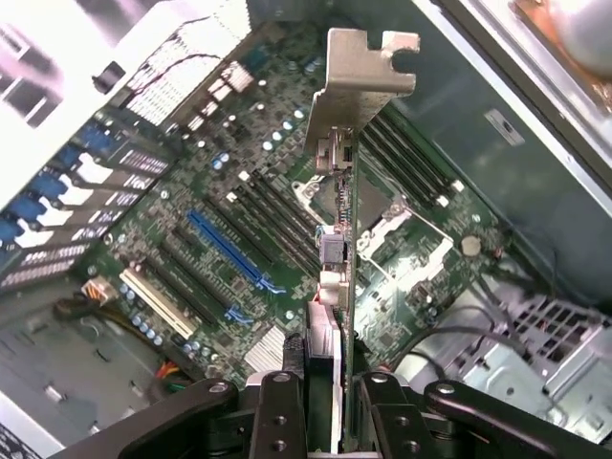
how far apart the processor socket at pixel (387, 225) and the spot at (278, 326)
143 mm
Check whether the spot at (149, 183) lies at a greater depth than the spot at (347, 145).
yep
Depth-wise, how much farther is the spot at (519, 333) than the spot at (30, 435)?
146 mm
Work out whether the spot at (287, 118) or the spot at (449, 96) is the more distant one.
the spot at (287, 118)
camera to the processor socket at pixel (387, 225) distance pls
354 mm
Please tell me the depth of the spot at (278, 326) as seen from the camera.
364 mm
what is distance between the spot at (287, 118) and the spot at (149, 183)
140 mm
